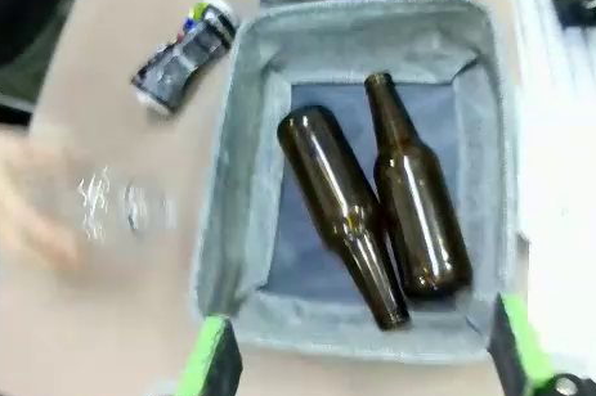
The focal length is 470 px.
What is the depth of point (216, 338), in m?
0.13
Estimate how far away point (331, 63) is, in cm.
43.6
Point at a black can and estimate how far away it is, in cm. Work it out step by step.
Location: (182, 64)
Edge pixels: (145, 103), (229, 9)
Span in pixels = sqrt((229 - 145)^2 + (103 - 9)^2) = 126 px
Real span: about 13.1 cm
Distance from the camera = focal length * real span / span in pixels = 470 * 13.1 / 126 = 48.9 cm
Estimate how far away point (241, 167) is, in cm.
40.9
